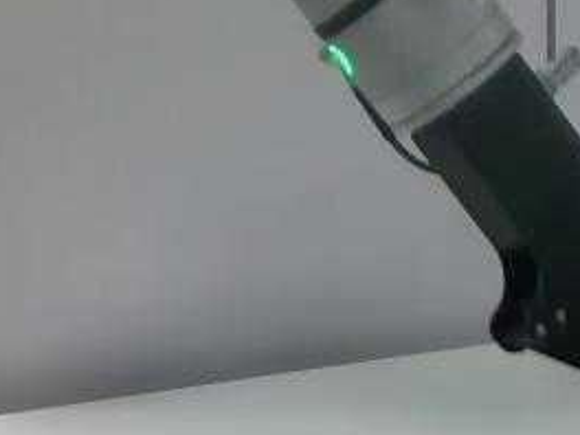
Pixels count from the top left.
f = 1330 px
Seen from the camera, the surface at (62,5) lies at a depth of 76 cm.
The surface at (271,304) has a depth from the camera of 84 cm.
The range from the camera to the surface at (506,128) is 47 cm.
